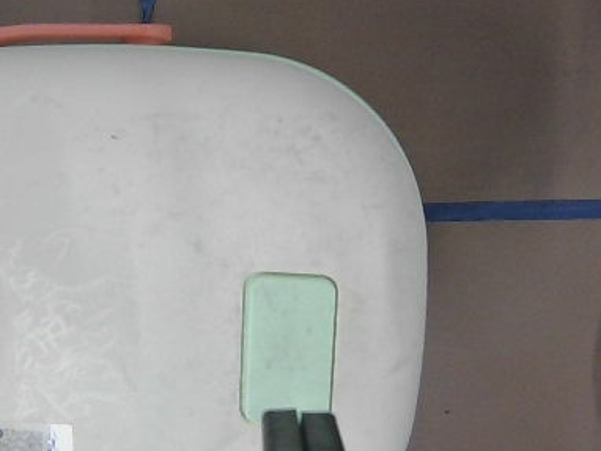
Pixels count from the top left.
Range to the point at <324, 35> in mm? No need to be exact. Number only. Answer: 366
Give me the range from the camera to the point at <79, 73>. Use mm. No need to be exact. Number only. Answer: 201
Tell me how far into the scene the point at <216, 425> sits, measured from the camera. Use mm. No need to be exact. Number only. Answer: 210
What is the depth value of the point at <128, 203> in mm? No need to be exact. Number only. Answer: 198
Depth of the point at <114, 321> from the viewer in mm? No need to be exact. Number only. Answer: 204
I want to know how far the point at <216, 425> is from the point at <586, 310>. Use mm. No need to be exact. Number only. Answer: 246
